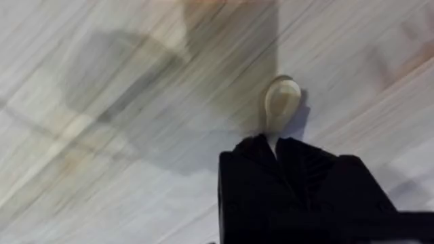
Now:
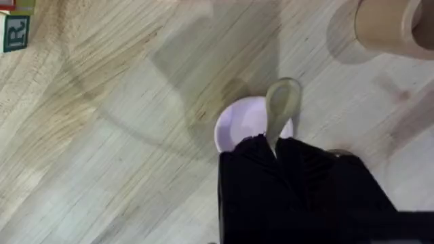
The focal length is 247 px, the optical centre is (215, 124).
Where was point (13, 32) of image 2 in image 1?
out of view
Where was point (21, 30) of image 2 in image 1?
out of view
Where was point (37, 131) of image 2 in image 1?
out of view
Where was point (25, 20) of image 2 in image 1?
out of view
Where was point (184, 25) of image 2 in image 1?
out of view
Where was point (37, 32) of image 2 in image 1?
out of view
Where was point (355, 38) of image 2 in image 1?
out of view
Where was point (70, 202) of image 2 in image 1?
out of view
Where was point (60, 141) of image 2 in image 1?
out of view
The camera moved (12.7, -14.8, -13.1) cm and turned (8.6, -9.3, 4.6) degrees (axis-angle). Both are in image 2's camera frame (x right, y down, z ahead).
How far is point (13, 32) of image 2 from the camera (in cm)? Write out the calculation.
Same point in image 1: out of view, so can't triangulate
Estimated depth ≈ 19.4 cm
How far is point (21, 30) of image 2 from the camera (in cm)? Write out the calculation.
Same point in image 1: out of view, so can't triangulate
Estimated depth ≈ 20.2 cm
